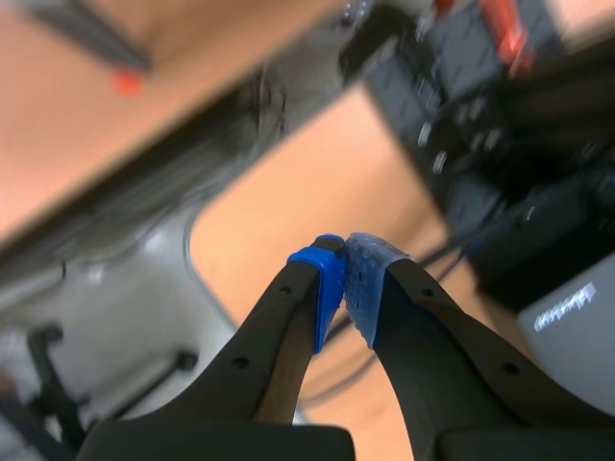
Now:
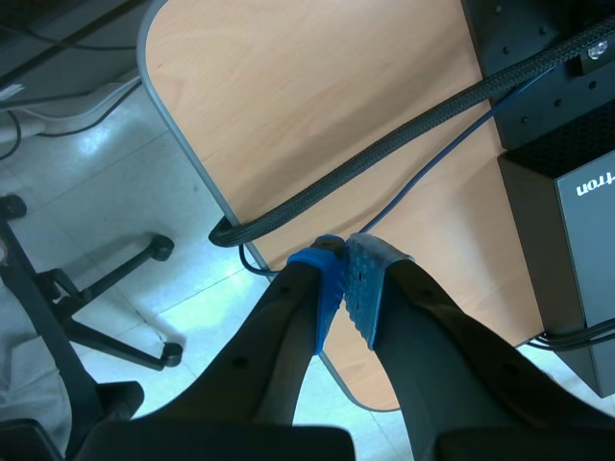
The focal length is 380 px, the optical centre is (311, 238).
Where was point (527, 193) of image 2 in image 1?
[502, 319]
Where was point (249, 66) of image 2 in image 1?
[266, 246]
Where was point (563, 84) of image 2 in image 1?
[514, 229]
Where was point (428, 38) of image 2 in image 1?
[400, 209]
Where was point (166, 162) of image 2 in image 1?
[190, 280]
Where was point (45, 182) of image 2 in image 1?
[82, 309]
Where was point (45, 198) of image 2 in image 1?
[81, 323]
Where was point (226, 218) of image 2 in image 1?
hidden
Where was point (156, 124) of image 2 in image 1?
[180, 247]
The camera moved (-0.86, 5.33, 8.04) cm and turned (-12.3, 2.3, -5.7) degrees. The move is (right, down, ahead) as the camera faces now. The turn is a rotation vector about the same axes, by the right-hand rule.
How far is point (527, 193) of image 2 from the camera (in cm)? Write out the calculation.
Match in image 1: (502, 319)
Lens distortion: small
With the camera's turn undone = (502, 319) rotated by (12.3, -2.3, 5.7) degrees = (474, 253)
Shift in y = 253 - 193 = 60 px
Pixels from centre = 253 - 238 = 15 px
Depth = (focal length * move down - pixels from centre * move ahead) / shift = (380 * 5.33 - 15 * 8.04) / 60 = (2025.4 - 120.6) / 60 = 1904.8 / 60 = 31.7 cm
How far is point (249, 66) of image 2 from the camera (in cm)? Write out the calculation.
Match in image 1: (266, 246)
Lens distortion: small
With the camera's turn undone = (266, 246) rotated by (12.3, -2.3, 5.7) degrees = (253, 158)
Shift in y = 158 - 66 = 92 px
Pixels from centre = 158 - 238 = -80 px
Depth = (focal length * move down - pixels from centre * move ahead) / shift = (380 * 5.33 - (-80) * 8.04) / 92 = (2025.4 - (-643.2)) / 92 = 2668.6 / 92 = 29.0 cm
